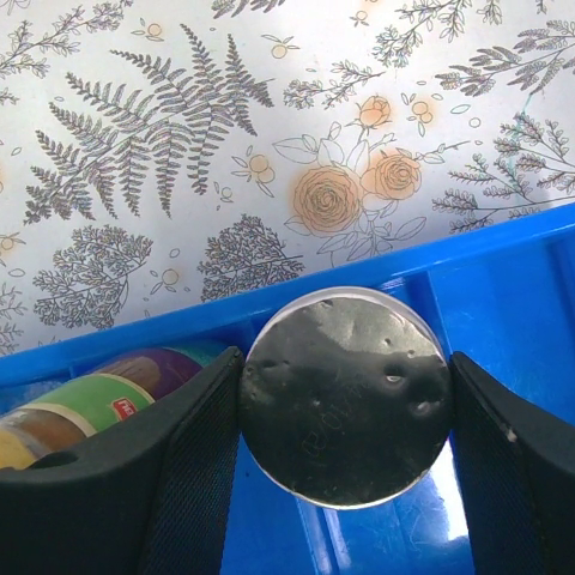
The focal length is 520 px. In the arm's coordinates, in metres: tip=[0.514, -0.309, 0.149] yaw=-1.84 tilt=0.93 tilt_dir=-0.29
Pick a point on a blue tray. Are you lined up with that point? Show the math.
Blue tray: at (543, 292)
Going straight down, the gripper lands at: (349, 357)
Gap right in the image ≈ 0.110 m
Gap up in the image ≈ 0.027 m
Image right, in the arm's axes = (cos(yaw), sin(yaw)) = (cos(-1.84), sin(-1.84)) = (-0.266, -0.964)
Image up, in the arm's axes = (-sin(yaw), cos(yaw)) = (0.964, -0.266)
Move = gap right * image right + gap up * image up = 0.110 * (-0.266, -0.964) + 0.027 * (0.964, -0.266) = (-0.003, -0.113) m
Target = tip + move = (0.514, -0.309) + (-0.003, -0.113) = (0.511, -0.422) m
Length of the move = sqrt((-0.003)^2 + (-0.113)^2) = 0.113 m
Lined up (within 0.02 m)? 0.113 >= 0.02, so no
